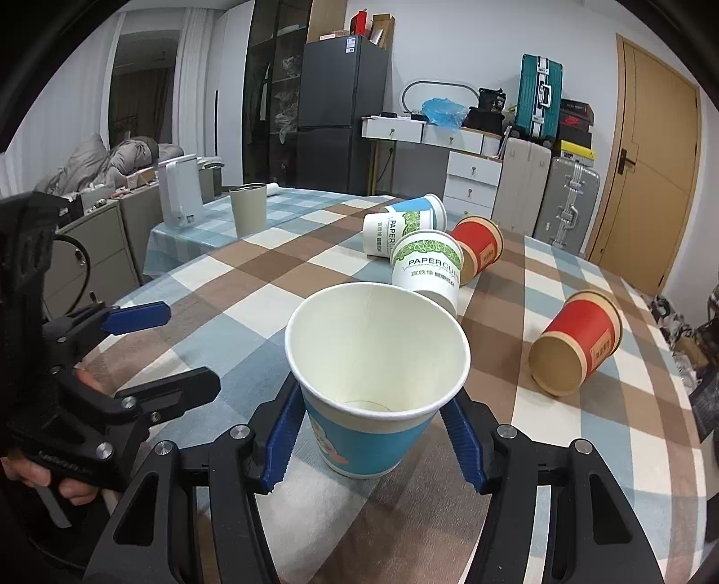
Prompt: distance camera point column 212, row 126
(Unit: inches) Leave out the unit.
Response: 87.7

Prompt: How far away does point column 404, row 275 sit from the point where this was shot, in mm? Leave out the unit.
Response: 219

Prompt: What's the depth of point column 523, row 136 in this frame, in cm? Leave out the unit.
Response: 133.6

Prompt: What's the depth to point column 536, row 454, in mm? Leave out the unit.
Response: 60

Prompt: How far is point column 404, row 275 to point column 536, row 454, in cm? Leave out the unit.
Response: 17.4

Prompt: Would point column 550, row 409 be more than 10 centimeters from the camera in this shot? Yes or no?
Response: Yes

